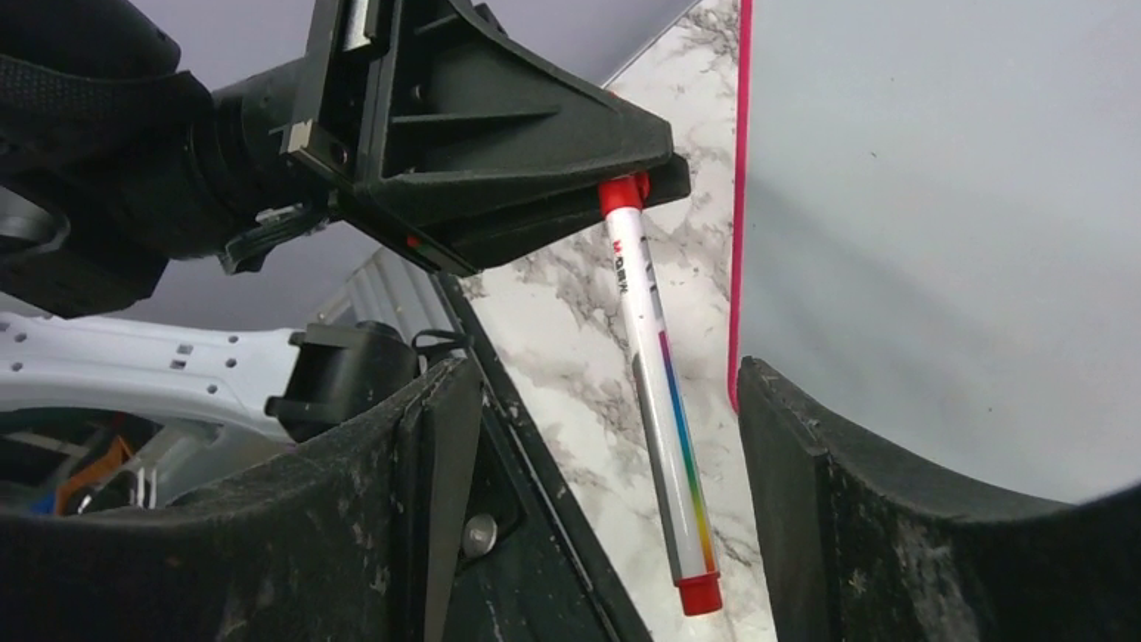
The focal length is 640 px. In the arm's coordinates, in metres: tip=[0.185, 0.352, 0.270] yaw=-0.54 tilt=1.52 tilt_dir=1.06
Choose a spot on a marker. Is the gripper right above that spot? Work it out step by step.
Marker: at (657, 391)
Spot straight below the gripper: (622, 386)
Error right in the picture ≈ 0.009 m
Error up in the picture ≈ -0.004 m
Picture right, in the arm's axes = (cos(yaw), sin(yaw)) = (cos(-0.54), sin(-0.54)) = (0.858, -0.514)
Picture up, in the arm's axes = (-sin(yaw), cos(yaw)) = (0.514, 0.858)
Move = error right × picture right + error up × picture up = 0.009 × (0.858, -0.514) + (-0.004) × (0.514, 0.858) = (0.006, -0.008) m
Goal = tip + move = (0.185, 0.352) + (0.006, -0.008) = (0.191, 0.344) m
Distance to move = √(0.006² + (-0.008)²) = 0.010 m
Lined up (within 0.02 m)? 0.010 < 0.02, so yes
